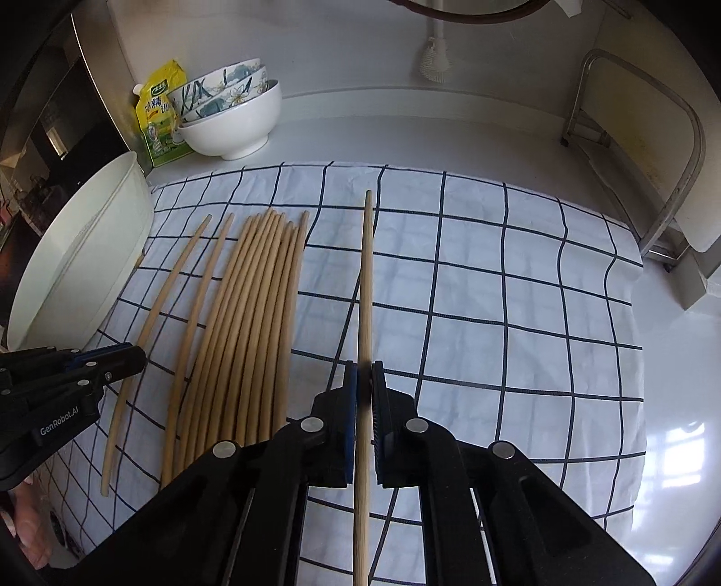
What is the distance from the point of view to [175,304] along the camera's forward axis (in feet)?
0.60

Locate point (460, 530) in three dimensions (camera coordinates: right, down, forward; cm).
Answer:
(1.9, 4.3, 3.8)

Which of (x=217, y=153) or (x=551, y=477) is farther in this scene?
(x=217, y=153)

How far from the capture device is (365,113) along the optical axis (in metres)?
0.31

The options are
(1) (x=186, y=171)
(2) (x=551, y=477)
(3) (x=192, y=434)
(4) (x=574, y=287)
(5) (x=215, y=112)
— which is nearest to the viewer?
(2) (x=551, y=477)

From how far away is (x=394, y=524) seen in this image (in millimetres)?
107

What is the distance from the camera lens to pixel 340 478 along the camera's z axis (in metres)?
0.06

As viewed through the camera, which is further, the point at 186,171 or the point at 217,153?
the point at 186,171

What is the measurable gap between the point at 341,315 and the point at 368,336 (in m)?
0.04

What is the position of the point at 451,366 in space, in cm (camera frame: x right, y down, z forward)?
(4.8, 3.2, 14.4)

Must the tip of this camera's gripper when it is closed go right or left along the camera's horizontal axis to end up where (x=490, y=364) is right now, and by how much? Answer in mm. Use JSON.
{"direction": "right", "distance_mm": 70}

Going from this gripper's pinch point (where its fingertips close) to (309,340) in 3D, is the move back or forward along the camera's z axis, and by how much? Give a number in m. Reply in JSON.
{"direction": "forward", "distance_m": 0.031}

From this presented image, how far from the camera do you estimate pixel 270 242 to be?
7.71 inches

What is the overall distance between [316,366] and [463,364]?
8.2 cm

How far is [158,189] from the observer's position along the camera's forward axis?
10.47 inches

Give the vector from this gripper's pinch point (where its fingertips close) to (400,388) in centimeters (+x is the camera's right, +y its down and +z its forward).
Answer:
(1.9, 0.6, 1.2)

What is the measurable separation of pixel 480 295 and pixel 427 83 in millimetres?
294

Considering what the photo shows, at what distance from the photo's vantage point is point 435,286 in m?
0.17

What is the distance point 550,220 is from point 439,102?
0.24 meters

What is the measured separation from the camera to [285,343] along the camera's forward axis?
0.513 ft

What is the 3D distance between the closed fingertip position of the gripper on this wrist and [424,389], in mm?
34

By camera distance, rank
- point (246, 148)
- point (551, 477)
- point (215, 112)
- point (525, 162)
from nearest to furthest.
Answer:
point (551, 477)
point (215, 112)
point (525, 162)
point (246, 148)

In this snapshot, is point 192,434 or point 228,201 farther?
point 228,201

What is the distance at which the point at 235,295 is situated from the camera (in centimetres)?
17.5

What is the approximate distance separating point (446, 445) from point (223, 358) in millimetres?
141

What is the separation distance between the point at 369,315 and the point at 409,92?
1.021 feet

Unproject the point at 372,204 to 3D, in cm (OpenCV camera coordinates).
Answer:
(0.7, -7.2, 18.4)
